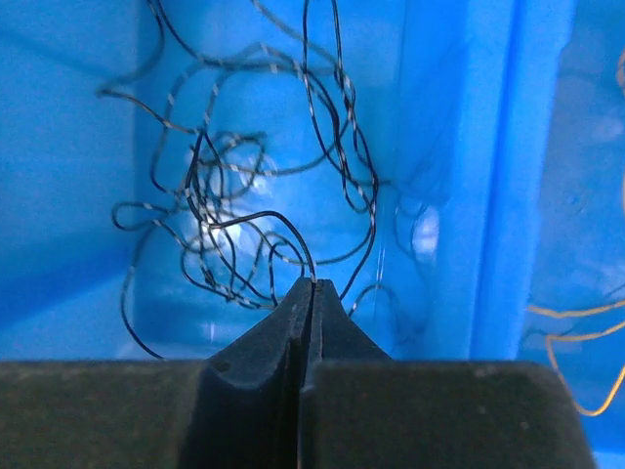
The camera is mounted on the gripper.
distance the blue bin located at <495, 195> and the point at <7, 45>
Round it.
15 centimeters
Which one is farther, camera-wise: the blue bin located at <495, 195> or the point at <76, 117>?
the point at <76, 117>
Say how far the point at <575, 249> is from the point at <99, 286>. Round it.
23 centimeters
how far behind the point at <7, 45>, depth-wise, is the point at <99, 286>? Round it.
6 centimeters
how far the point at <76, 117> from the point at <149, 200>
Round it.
6 centimeters
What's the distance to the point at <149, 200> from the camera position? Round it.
21 centimeters
